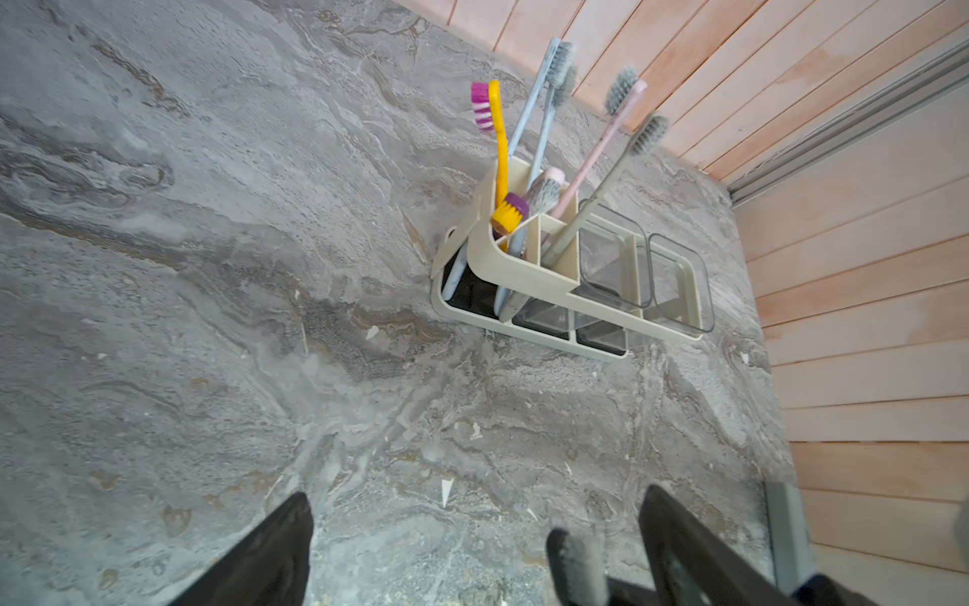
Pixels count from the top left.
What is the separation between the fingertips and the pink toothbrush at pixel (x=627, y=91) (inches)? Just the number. 7.8
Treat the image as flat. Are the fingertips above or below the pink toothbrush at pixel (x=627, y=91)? below
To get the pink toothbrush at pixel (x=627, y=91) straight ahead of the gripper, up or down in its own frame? up
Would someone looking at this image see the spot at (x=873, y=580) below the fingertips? yes
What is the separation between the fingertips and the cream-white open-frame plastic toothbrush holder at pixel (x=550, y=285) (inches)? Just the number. 6.3
